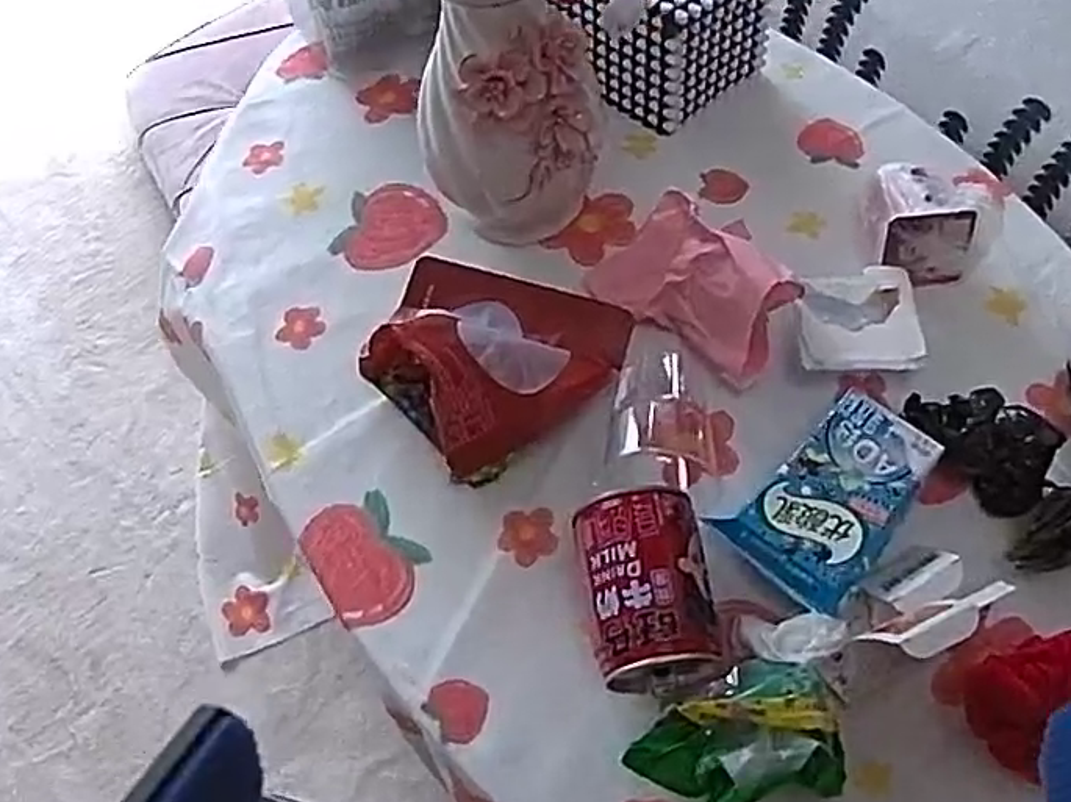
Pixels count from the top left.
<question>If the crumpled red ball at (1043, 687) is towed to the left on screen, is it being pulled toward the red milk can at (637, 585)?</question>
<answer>yes</answer>
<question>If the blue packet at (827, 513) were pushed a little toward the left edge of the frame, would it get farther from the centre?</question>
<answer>no</answer>
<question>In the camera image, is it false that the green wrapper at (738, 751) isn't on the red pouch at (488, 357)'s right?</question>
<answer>yes</answer>
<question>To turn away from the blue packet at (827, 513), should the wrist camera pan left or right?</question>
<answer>left</answer>
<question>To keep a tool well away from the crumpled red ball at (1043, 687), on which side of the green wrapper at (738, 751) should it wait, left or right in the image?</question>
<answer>left</answer>
